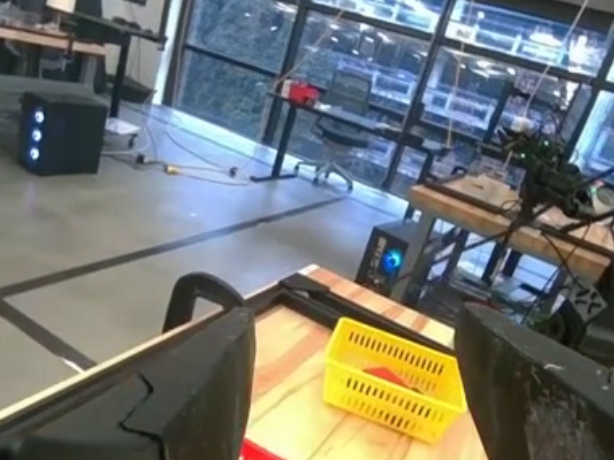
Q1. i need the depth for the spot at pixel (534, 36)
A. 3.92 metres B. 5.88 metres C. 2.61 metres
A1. A. 3.92 metres

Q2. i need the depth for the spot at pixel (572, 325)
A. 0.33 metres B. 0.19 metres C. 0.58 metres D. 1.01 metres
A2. C. 0.58 metres

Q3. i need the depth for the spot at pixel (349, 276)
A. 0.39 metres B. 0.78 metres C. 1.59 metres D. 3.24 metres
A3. D. 3.24 metres

